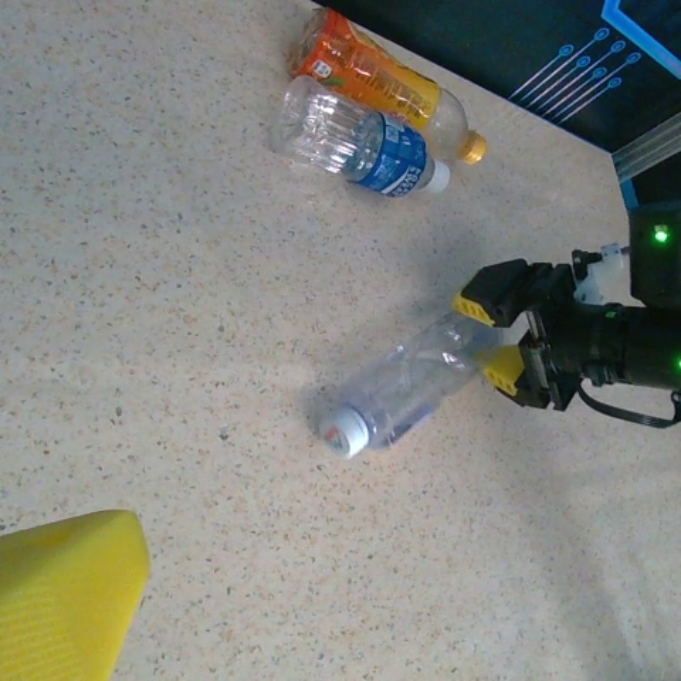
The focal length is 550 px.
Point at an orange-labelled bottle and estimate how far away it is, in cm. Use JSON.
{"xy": [373, 71], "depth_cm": 47.4}
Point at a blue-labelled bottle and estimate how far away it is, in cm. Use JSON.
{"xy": [359, 139], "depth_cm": 43.8}
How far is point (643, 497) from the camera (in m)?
0.636
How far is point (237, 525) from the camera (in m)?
0.343
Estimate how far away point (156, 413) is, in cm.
33.3
